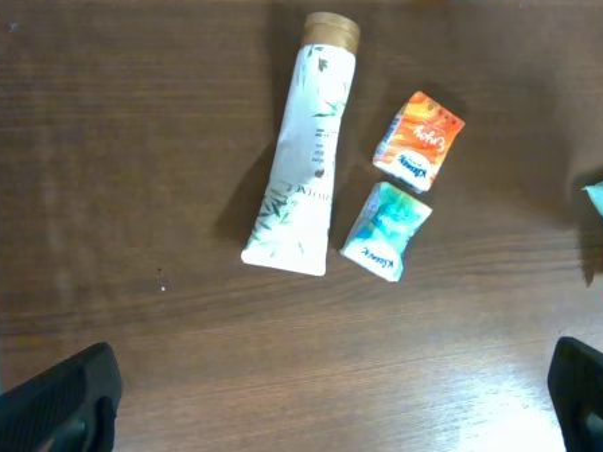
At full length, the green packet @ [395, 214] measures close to 0.070 m.
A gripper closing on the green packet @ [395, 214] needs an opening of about 0.045 m.
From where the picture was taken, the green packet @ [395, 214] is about 0.366 m away.
